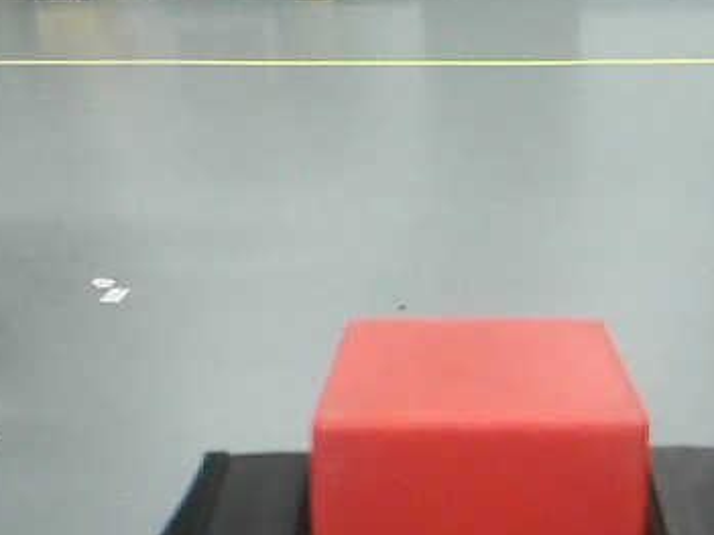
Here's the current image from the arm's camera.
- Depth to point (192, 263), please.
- 244 cm
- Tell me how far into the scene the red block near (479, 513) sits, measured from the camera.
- 10 cm
